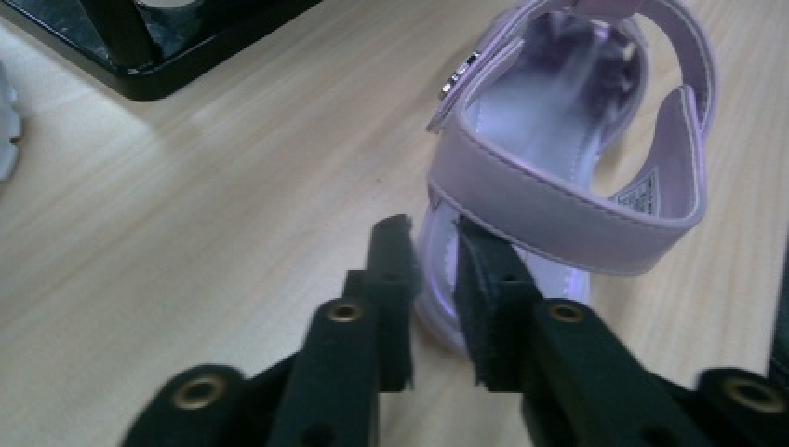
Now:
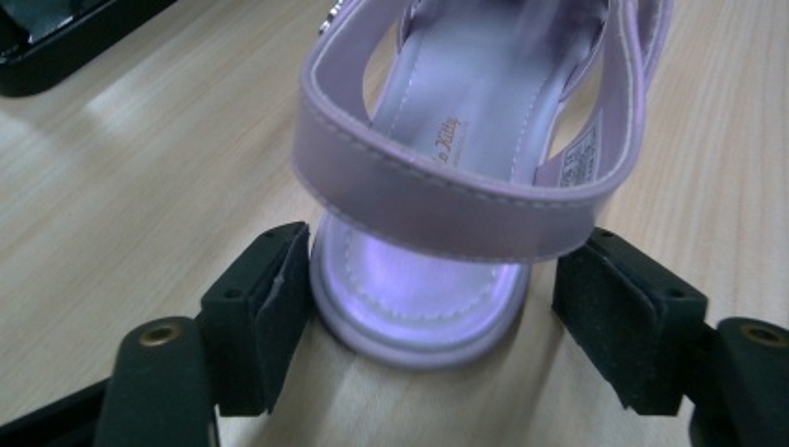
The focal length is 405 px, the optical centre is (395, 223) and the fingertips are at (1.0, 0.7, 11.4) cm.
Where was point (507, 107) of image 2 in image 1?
[557, 156]
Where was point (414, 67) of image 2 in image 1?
[478, 119]
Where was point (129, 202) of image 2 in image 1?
[230, 198]
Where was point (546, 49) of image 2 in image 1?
[582, 109]
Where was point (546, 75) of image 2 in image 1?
[584, 132]
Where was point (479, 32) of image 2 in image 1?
[526, 92]
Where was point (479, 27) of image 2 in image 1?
[525, 87]
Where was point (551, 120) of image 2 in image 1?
[591, 169]
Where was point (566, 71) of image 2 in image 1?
[601, 130]
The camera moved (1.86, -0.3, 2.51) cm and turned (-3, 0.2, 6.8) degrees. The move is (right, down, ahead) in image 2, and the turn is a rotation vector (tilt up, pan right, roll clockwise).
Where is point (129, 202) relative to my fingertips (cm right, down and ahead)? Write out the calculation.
Match in image 1: (230, 198)
Lens distortion: small
With the camera's turn undone = (230, 198) rotated by (3, -0.2, -6.8) degrees = (225, 197)
Shift in x = 225 - 129 = 96 px
Pixels from centre = 225 - 395 = -170 px
Depth = (focal length · move right - pixels from centre · move ahead) / shift = (405 · 1.86 - (-170) · 2.51) / 96 = (753.3 - (-426.7)) / 96 = 1180 / 96 = 12.3 cm
Right of the camera = (x - centre x) · depth / focal length = (129 - 395) · 12.3 / 405 = -8.1 cm
Down from the camera = (y - centre y) · depth / focal length = (202 - 223) · 12.3 / 405 = -0.6 cm
From the fingertips = (right, down, depth) - fingertips = (-8.1, -0.6, 12.3) - (1.0, 0.7, 11.4) = (-9.1, -1.3, 0.9) cm
Between the fingers? no
